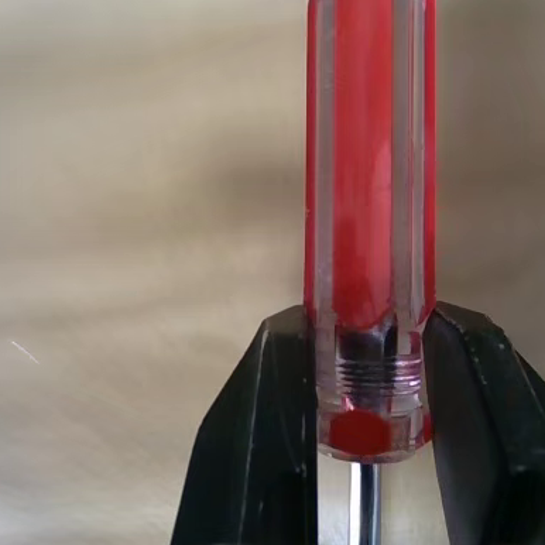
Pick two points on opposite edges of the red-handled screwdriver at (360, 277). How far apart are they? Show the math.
Real span: about 2.3 cm
Opposite edges: (305, 277), (434, 277)
Span in the image = 434 - 305 = 129 px
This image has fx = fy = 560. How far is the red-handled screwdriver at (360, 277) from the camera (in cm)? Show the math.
Distance from the camera = focal length * real span / span in the image = 560 * 2.3 / 129 = 10.0 cm
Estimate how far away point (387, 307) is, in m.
0.10
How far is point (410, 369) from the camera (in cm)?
9.7
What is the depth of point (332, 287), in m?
0.10
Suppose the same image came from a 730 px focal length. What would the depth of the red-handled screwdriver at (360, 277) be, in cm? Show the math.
Distance from the camera = focal length * real span / span in the image = 730 * 2.3 / 129 = 13.0 cm
